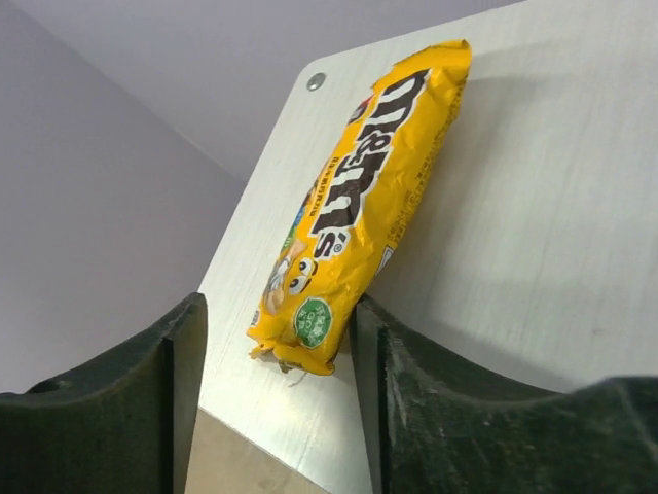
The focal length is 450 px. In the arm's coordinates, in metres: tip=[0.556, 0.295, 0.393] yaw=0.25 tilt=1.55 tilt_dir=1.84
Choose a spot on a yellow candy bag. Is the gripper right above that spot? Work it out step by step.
Yellow candy bag: at (360, 203)
Spot straight below the gripper: (287, 306)
Error right in the image ~ 0.035 m
Error up in the image ~ 0.023 m
Image right, in the arm's axes = (cos(yaw), sin(yaw)) = (cos(0.25), sin(0.25)) = (0.969, 0.247)
Image up, in the arm's axes = (-sin(yaw), cos(yaw)) = (-0.247, 0.969)
Move = error right * image right + error up * image up = 0.035 * (0.969, 0.247) + 0.023 * (-0.247, 0.969) = (0.028, 0.031) m
Target = tip + move = (0.556, 0.295) + (0.028, 0.031) = (0.584, 0.326) m
Length of the move = sqrt(0.028**2 + 0.031**2) = 0.042 m
Lined up (within 0.02 m)? 0.042 >= 0.02, so no
